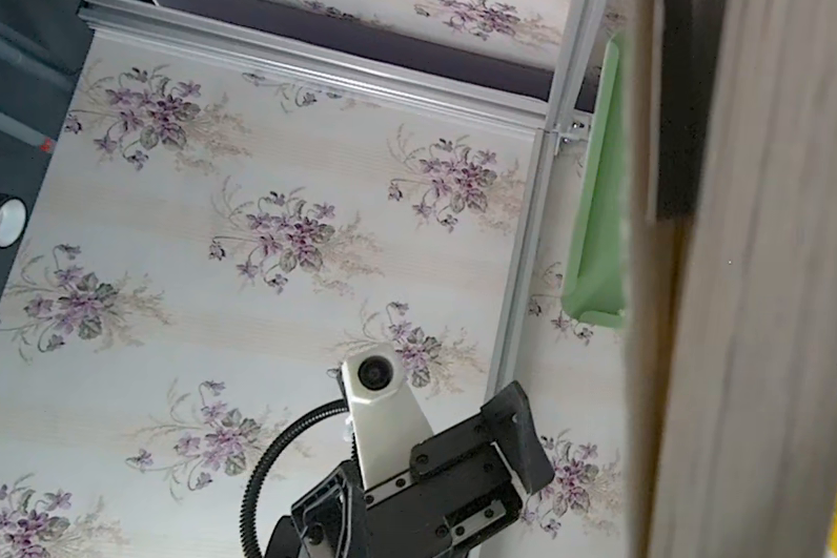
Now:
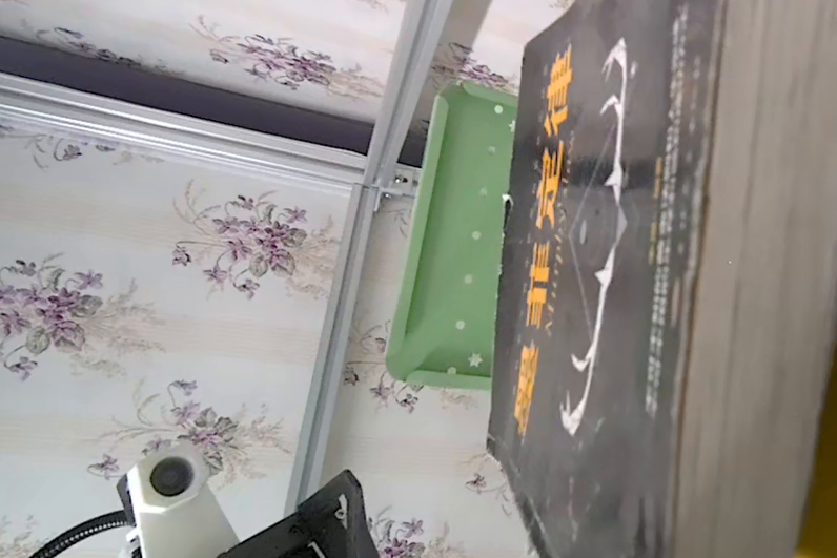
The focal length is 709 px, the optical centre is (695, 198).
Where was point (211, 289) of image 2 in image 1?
[419, 222]
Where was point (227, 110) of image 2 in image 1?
[430, 61]
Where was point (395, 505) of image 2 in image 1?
[573, 429]
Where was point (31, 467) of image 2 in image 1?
[285, 366]
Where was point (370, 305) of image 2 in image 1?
[551, 242]
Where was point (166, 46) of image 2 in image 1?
[379, 2]
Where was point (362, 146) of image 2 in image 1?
[543, 93]
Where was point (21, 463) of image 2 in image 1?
[278, 362]
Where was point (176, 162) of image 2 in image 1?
[388, 108]
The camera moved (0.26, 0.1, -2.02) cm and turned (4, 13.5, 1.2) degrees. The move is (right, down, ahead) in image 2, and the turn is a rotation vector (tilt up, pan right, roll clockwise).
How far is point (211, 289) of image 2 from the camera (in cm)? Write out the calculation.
Same point in image 1: (419, 222)
Lens distortion: small
Without the rotation = (419, 222) rotated by (-4, -13.5, -1.2) degrees = (202, 287)
Disparity in x = 202 − 211 = -9 px, too small to triangulate
Estimated depth ≈ 83.8 cm
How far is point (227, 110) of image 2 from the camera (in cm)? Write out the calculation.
Same point in image 1: (430, 61)
Lens distortion: small, but non-square pixels can throw off triangulation
Estimated depth ≈ 88.6 cm
